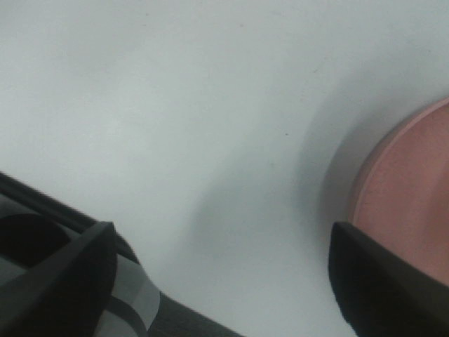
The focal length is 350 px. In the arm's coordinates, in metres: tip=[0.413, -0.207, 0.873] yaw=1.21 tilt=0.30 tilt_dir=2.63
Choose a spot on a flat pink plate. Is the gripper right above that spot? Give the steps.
Flat pink plate: at (407, 190)
Where the gripper would land: (212, 187)
Offset right in the picture ≈ 0.136 m
Offset up in the picture ≈ -0.002 m
Picture right, in the arm's axes = (cos(yaw), sin(yaw)) = (cos(1.21), sin(1.21)) = (0.353, 0.936)
Picture up, in the arm's axes = (-sin(yaw), cos(yaw)) = (-0.936, 0.353)
Move = offset right × picture right + offset up × picture up = 0.136 × (0.353, 0.936) + (-0.002) × (-0.936, 0.353) = (0.050, 0.127) m
New position = tip + move = (0.413, -0.207) + (0.050, 0.127) = (0.463, -0.080) m
Distance to move = √(0.050² + 0.127²) = 0.136 m
Lined up (within 0.02 m)? 0.136 ≥ 0.02, so no
